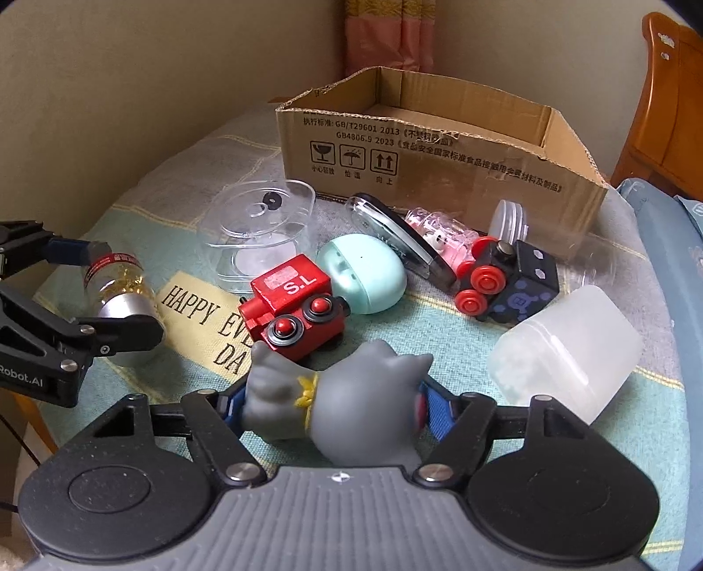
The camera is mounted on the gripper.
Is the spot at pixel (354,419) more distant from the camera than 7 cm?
yes
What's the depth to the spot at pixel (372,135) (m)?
Its depth is about 0.207 m.
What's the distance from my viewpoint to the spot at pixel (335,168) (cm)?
Somewhere near 24.0 cm.
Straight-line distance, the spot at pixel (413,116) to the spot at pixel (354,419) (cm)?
I get 40.4 cm.
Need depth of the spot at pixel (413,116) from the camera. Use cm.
The camera is 37.6 cm from the spot at pixel (413,116).
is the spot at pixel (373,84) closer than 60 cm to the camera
yes
